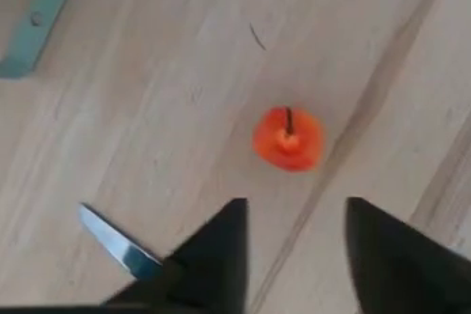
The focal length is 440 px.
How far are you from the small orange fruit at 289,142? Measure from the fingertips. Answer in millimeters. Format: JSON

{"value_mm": 78}

